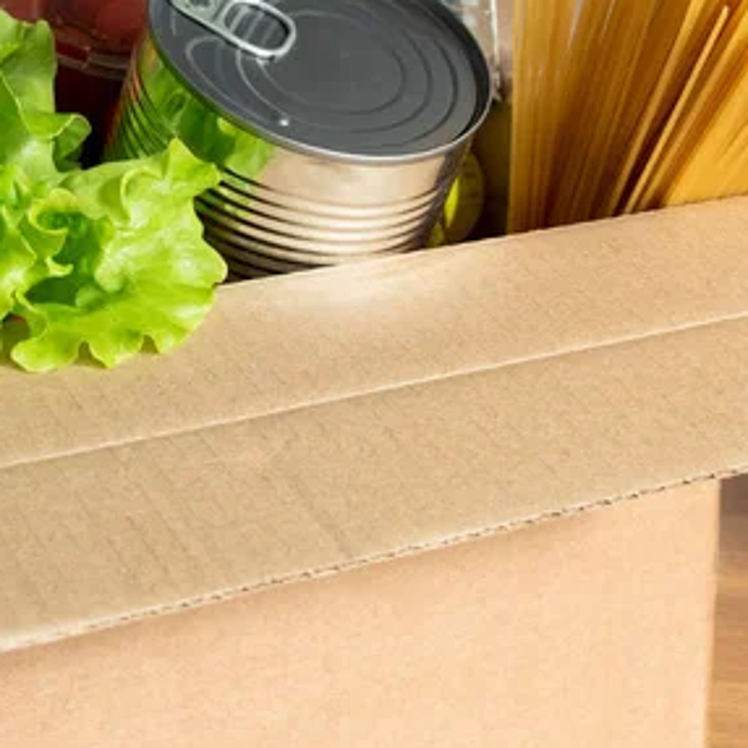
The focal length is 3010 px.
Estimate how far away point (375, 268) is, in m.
0.64
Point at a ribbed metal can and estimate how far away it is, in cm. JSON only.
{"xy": [304, 100], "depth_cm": 64.0}
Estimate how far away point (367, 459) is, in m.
0.58
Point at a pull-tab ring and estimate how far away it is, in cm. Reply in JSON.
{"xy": [234, 17], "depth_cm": 65.8}
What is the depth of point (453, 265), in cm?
64.0
